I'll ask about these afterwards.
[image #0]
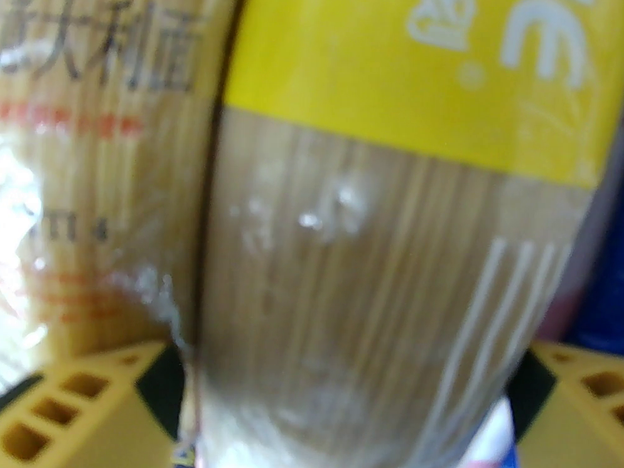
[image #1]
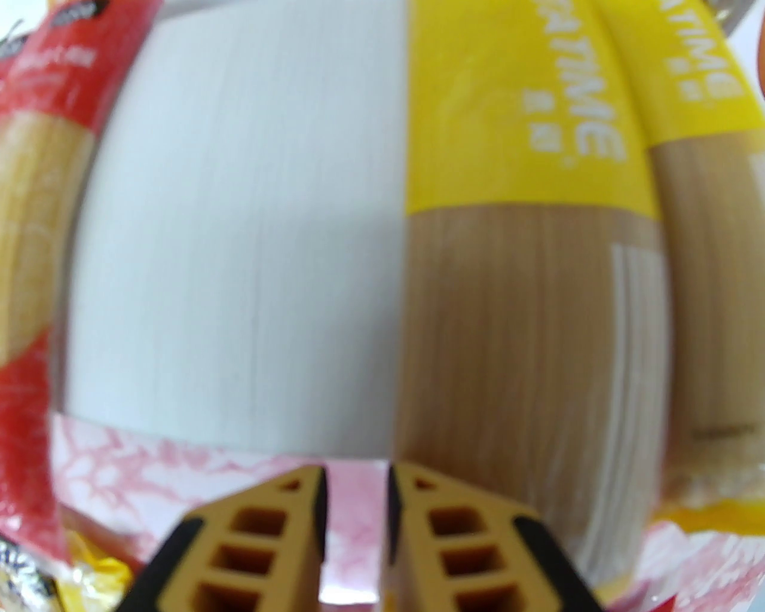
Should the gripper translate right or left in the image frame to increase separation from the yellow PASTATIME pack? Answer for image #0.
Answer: Left.
